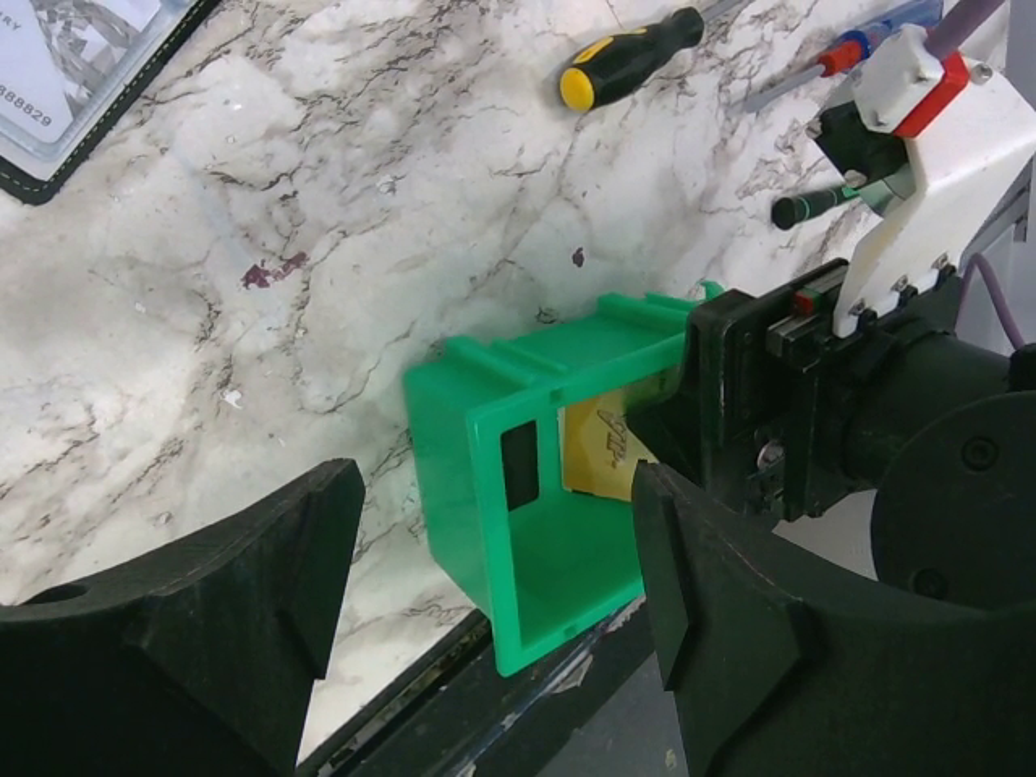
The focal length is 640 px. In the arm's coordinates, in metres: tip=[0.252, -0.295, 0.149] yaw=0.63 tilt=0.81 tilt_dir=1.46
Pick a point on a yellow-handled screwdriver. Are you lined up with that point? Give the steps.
Yellow-handled screwdriver: at (609, 68)
Spot straight below the gripper: (311, 361)
Offset right in the image ≈ 0.127 m
Offset up in the image ≈ 0.114 m
Image right, in the arm's axes = (cos(yaw), sin(yaw)) = (cos(0.63), sin(0.63)) = (0.808, 0.589)
Image up, in the arm's axes = (-sin(yaw), cos(yaw)) = (-0.589, 0.808)
Move = offset right × image right + offset up × image up = 0.127 × (0.808, 0.589) + 0.114 × (-0.589, 0.808) = (0.035, 0.167) m
New position = tip + move = (0.252, -0.295) + (0.035, 0.167) = (0.287, -0.128) m
Distance to move = √(0.035² + 0.167²) = 0.171 m
Lined up (within 0.02 m)? 0.171 ≥ 0.02, so no
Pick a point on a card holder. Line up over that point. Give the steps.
Card holder: at (76, 57)
Spot straight below the gripper: (311, 361)
Offset right in the image ≈ -0.061 m
Offset up in the image ≈ 0.101 m
Image right, in the arm's axes = (cos(yaw), sin(yaw)) = (cos(0.63), sin(0.63)) = (0.808, 0.589)
Image up, in the arm's axes = (-sin(yaw), cos(yaw)) = (-0.589, 0.808)
Move = offset right × image right + offset up × image up = -0.061 × (0.808, 0.589) + 0.101 × (-0.589, 0.808) = (-0.109, 0.046) m
New position = tip + move = (0.252, -0.295) + (-0.109, 0.046) = (0.143, -0.249) m
Distance to move = √((-0.109)² + 0.046²) = 0.118 m
Lined up before moving (within 0.02 m)? 0.118 ≥ 0.02, so no
